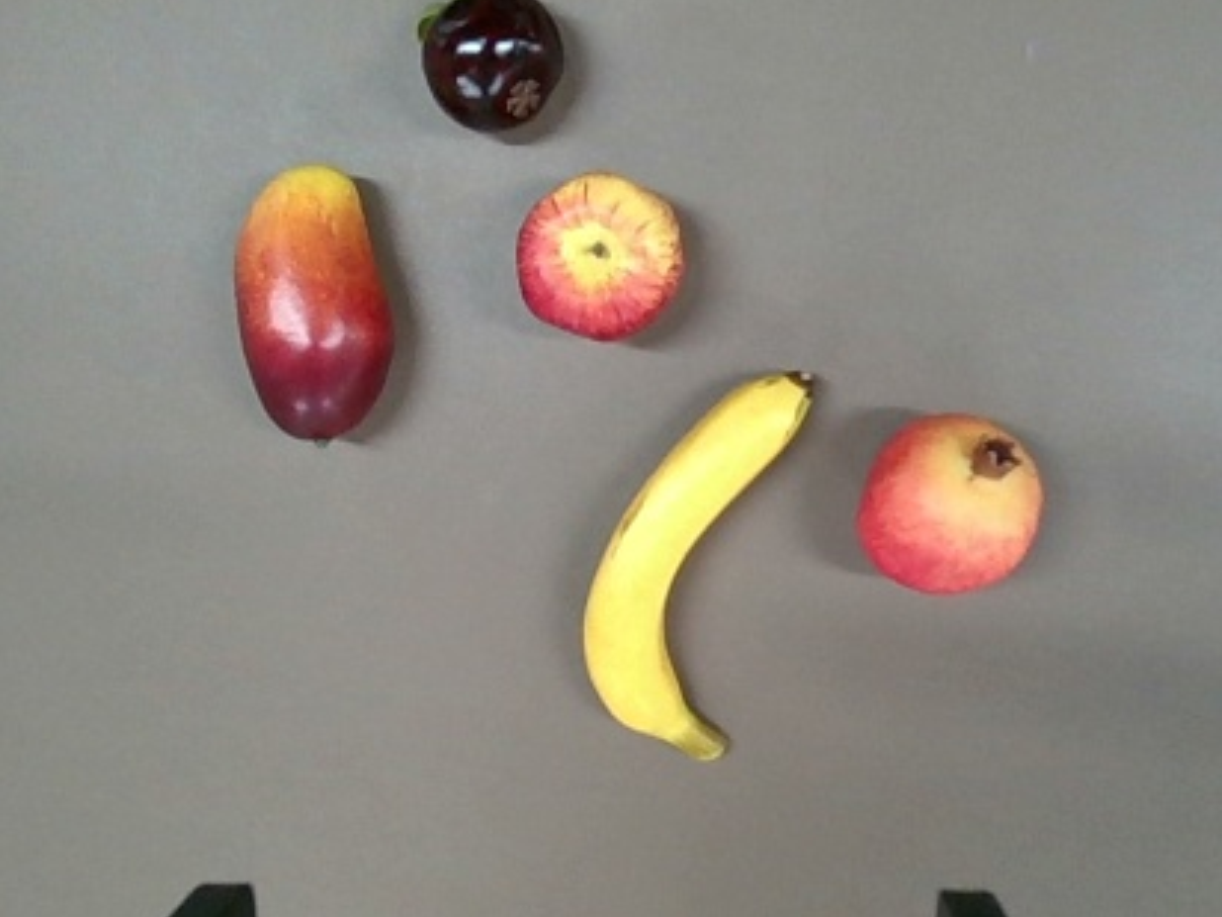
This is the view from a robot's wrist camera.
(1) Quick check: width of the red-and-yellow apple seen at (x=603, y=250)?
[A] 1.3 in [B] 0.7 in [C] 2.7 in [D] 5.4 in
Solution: [C] 2.7 in
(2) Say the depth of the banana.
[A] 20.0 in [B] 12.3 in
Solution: [A] 20.0 in
